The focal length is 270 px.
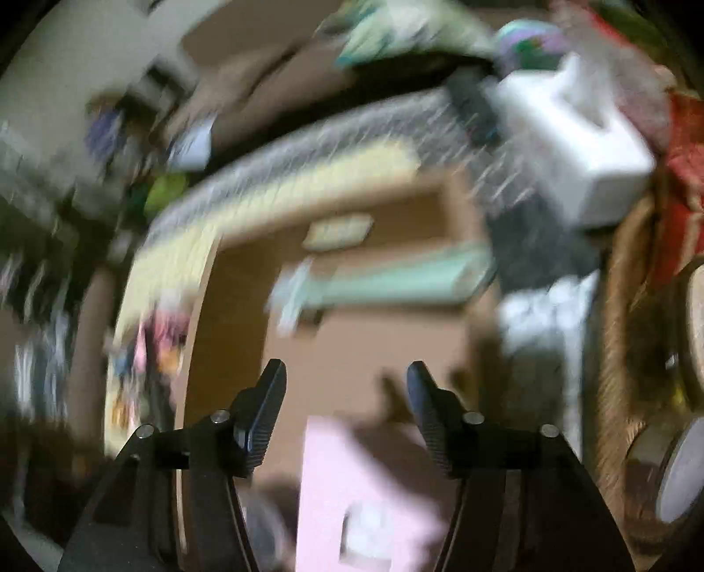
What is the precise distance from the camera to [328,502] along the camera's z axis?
0.153 m

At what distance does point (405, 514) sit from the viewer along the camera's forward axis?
0.131 meters

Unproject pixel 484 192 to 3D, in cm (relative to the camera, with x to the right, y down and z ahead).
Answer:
(14.8, -10.6, 24.9)

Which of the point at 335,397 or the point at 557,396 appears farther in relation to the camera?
the point at 335,397

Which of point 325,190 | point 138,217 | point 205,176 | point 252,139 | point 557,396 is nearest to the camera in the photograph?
point 557,396

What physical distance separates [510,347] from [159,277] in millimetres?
593

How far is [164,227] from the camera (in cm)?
56.8

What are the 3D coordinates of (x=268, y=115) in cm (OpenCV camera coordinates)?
(-27.0, -61.8, 77.8)

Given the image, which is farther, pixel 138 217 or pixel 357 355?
pixel 138 217

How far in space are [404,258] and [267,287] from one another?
0.152 meters

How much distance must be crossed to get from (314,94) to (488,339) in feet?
2.962

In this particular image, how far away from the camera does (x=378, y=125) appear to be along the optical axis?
36.4cm

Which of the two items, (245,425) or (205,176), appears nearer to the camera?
(245,425)

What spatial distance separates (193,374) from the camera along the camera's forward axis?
0.199 metres

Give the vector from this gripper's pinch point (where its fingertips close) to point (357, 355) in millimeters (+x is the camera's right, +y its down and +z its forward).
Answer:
(10, 19, 106)

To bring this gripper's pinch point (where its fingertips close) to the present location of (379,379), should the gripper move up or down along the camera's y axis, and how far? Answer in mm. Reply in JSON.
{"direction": "down", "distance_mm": 37}

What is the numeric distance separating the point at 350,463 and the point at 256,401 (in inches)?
4.55

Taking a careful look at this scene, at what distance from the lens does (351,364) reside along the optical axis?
0.235m

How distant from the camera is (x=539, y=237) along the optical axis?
0.202m

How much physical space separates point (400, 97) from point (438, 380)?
2.825ft

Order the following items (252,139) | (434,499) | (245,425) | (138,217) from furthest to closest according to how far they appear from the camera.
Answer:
(138,217) > (252,139) > (434,499) > (245,425)

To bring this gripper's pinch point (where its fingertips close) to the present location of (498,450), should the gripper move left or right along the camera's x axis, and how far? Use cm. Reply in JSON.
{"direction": "right", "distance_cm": 4.2}

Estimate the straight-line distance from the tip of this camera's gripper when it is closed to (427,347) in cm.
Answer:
10.6

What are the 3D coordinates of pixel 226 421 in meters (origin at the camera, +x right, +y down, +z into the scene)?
(-0.038, 0.041, 0.074)

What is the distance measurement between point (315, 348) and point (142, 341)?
0.982 feet

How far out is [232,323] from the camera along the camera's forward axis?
247 millimetres

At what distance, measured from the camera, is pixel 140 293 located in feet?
1.631
